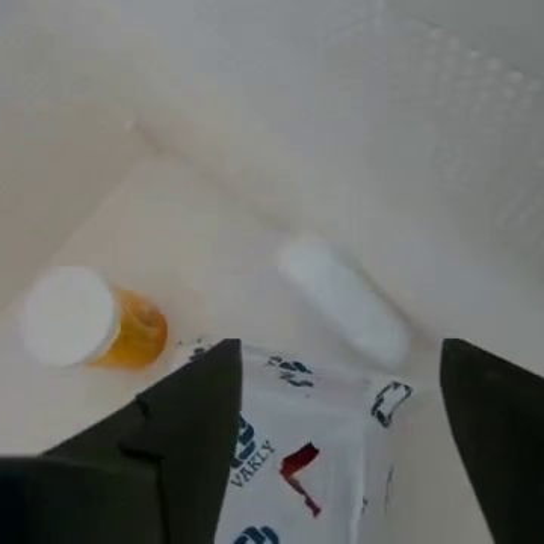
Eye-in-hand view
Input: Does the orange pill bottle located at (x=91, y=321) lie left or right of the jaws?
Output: left
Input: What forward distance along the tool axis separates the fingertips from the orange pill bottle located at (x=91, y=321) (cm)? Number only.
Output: 10.0
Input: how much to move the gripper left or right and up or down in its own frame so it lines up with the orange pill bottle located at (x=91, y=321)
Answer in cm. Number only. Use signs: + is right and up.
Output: -10.0, -4.0
